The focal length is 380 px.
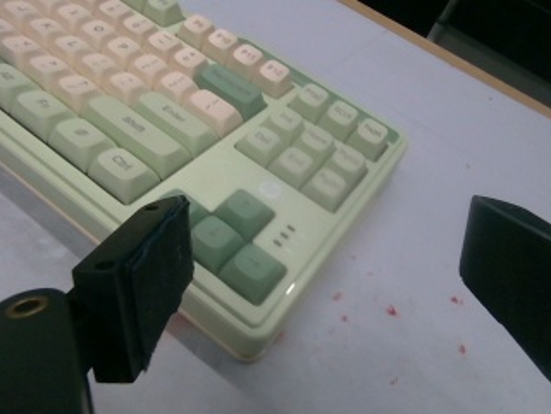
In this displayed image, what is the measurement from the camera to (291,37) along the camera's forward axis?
33.2 centimetres

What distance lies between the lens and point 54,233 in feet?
0.522

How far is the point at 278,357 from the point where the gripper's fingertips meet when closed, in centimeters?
6.7

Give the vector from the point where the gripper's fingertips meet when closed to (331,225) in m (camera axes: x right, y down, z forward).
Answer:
(0.010, 0.002, 0.054)

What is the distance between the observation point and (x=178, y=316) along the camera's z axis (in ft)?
0.494

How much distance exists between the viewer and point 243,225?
15.0 cm

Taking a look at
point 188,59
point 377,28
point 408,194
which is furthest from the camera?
point 377,28

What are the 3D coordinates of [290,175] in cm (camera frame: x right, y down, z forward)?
(0.7, -1.5, 17.4)

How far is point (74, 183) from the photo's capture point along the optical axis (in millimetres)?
151

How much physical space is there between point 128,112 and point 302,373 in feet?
0.442

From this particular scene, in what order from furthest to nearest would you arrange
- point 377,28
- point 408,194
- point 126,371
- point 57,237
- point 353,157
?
point 377,28
point 408,194
point 353,157
point 57,237
point 126,371

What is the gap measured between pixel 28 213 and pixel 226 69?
0.381 feet

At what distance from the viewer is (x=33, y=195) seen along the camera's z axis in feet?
0.550

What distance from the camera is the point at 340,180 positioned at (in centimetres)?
17.4

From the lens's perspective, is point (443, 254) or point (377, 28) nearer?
point (443, 254)

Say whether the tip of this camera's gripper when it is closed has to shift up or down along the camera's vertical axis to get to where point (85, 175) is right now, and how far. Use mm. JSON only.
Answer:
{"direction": "up", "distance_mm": 20}

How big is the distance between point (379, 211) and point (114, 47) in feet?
0.558

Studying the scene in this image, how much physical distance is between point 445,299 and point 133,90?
0.187 metres

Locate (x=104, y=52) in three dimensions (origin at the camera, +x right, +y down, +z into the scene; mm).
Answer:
(-89, -81, 200)

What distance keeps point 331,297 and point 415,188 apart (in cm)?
10.9

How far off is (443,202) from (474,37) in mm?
1527

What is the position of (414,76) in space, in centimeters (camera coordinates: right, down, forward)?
(13.2, -12.3, 34.7)

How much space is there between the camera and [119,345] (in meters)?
0.068

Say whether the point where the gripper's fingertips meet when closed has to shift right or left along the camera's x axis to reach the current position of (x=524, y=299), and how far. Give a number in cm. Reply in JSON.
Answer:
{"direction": "right", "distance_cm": 3.8}

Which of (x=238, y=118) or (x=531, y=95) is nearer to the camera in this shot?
(x=238, y=118)

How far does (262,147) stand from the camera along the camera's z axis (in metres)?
0.178

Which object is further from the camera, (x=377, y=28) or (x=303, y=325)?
(x=377, y=28)
